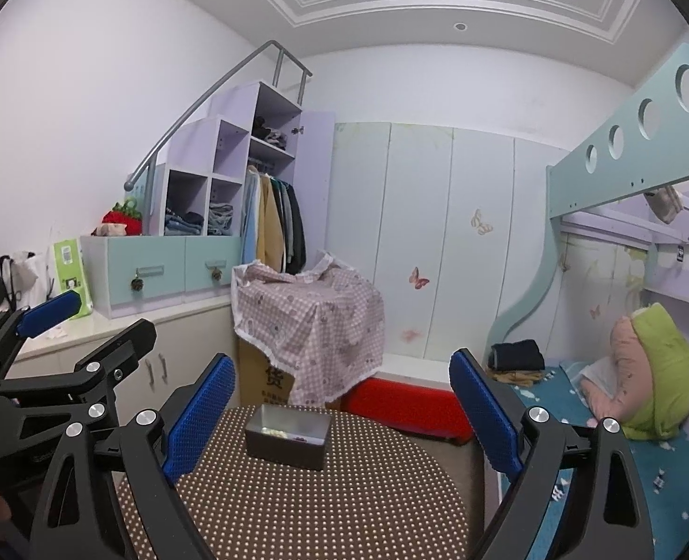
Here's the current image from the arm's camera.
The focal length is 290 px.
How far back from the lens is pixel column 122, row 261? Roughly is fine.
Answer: roughly 32 inches
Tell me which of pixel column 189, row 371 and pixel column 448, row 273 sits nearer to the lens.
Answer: pixel column 189, row 371
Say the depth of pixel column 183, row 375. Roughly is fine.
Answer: roughly 41 inches
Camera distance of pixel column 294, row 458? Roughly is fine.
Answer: roughly 17 inches
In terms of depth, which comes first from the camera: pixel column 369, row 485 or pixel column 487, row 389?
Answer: pixel column 487, row 389
